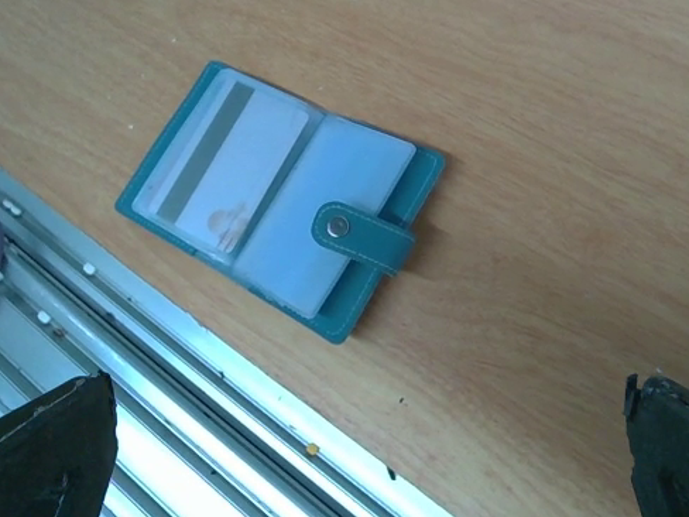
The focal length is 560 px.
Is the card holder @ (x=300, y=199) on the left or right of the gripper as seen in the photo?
left

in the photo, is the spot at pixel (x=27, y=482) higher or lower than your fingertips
lower

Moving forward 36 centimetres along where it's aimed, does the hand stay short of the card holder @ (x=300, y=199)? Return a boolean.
false

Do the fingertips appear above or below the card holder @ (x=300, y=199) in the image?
below

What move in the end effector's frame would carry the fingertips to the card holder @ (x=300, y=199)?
3.5 centimetres left, 4.4 centimetres down, 18.1 centimetres forward

